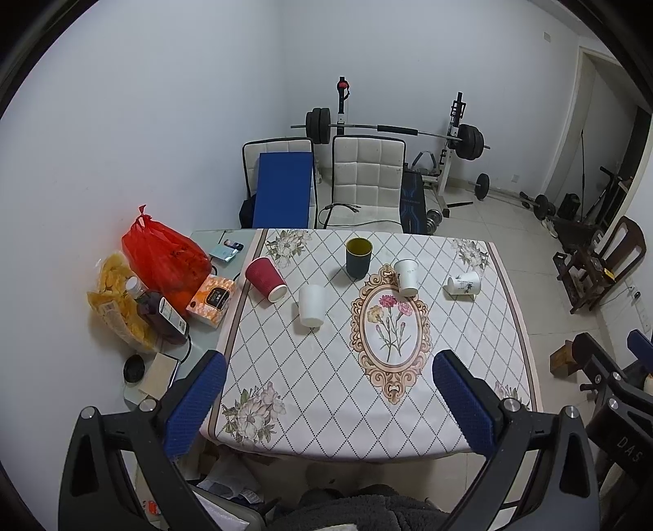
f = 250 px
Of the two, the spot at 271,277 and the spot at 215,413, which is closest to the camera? spot at 215,413
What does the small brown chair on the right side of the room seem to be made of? Dark wood
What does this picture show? A table with a patterned cloth and several cups on it stands in a white-walled room, with two chairs and a barbell rack behind it and black gripper arms in the foreground.
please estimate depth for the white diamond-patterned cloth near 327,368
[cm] 58.6
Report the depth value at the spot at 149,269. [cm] 57.5
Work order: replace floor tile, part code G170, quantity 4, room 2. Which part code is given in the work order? G170
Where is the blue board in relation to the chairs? It is leaning on the chair on the left.
